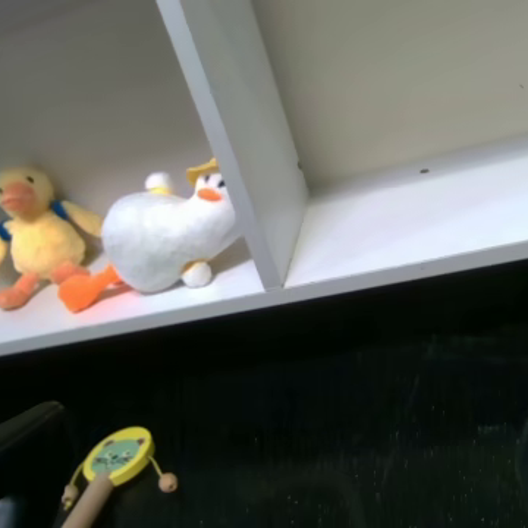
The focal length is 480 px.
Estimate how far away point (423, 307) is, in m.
0.405
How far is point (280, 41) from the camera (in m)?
0.428
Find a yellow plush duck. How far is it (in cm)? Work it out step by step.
Position in the image: (41, 236)
Edges: (31, 296), (51, 183)
Apparent span = sqrt((51 - 31)^2 + (296 - 183)^2) = 115 px
Physical span: about 10.9 cm
Depth = focal length * physical span / apparent span = 480 * 10.9 / 115 = 45.5 cm
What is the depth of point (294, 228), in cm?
38.6
